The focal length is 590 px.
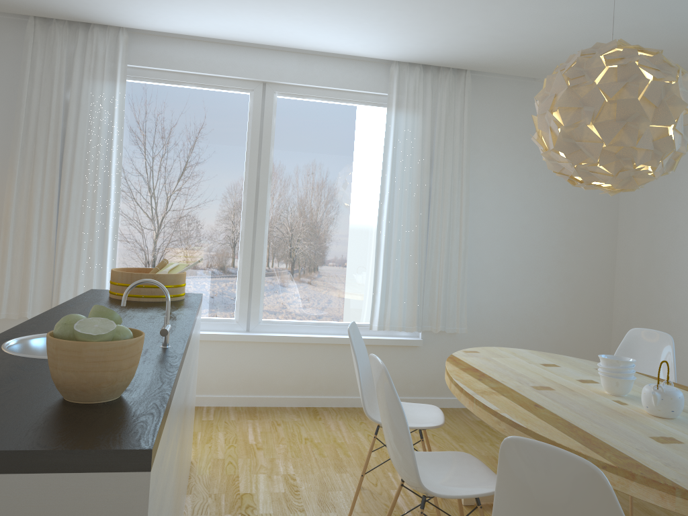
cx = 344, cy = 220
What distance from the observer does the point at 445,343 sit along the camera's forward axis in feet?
15.7

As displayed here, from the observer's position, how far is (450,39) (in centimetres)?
403

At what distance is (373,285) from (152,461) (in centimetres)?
360

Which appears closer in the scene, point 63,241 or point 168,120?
point 63,241

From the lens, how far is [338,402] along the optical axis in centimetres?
459

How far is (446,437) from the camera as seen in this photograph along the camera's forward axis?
407 cm

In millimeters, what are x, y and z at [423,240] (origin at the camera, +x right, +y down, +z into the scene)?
(620, 153, 4628)

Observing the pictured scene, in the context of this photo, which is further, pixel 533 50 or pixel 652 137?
pixel 533 50

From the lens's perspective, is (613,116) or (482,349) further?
(482,349)

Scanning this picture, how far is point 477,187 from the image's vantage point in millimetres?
4837

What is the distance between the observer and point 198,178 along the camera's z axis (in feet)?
14.8

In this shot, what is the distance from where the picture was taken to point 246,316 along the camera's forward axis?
14.9 feet

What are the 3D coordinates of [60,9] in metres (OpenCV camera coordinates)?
(-1.87, -1.40, 3.93)

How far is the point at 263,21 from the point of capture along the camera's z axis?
12.8ft

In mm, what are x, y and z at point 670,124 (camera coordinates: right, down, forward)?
(1208, -355, 2202)

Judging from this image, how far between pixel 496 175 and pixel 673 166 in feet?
8.20

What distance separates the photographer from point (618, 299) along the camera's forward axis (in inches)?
198

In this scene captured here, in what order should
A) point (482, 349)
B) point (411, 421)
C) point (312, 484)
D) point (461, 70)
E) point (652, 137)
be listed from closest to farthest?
point (652, 137), point (411, 421), point (312, 484), point (482, 349), point (461, 70)

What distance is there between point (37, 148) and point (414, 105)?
2.76 metres

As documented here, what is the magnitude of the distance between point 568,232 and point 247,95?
2.87 m

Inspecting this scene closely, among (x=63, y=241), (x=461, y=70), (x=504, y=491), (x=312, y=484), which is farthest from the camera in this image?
(x=461, y=70)

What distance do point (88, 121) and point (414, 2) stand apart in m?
2.40

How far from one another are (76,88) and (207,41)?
38.6 inches
